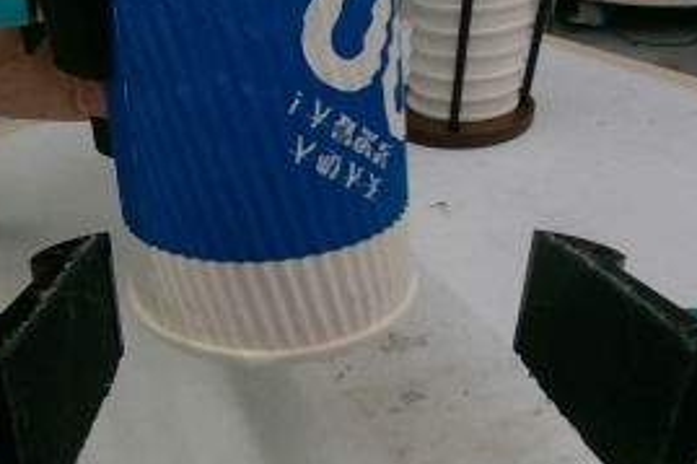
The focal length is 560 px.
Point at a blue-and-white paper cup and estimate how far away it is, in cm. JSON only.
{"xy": [257, 89], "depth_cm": 9.4}
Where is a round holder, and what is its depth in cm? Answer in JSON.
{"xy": [475, 136], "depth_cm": 37.0}
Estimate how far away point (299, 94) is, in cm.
9.5
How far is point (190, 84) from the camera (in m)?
0.10
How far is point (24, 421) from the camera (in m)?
0.07
